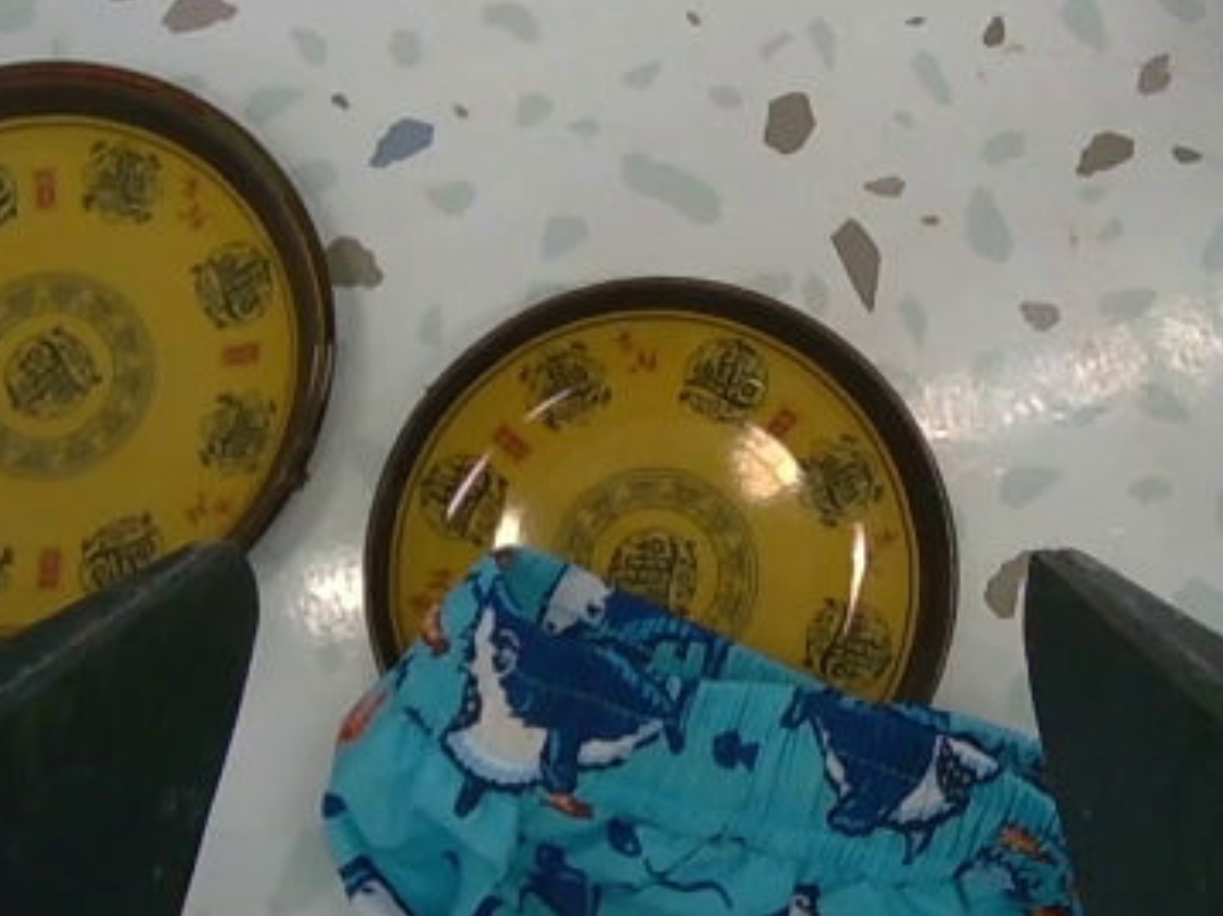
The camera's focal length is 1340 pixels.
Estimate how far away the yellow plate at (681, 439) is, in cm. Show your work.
True size: about 14.4 cm
Opposite edges: (390, 460), (945, 500)
Size in pixels = sqrt((945 - 390)^2 + (500 - 460)^2) = 556 px
Distance = focal length * true size / size in pixels = 1340 * 14.4 / 556 = 34.7 cm
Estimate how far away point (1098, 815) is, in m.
0.12
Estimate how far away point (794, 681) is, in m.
0.32
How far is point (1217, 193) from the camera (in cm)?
38.3
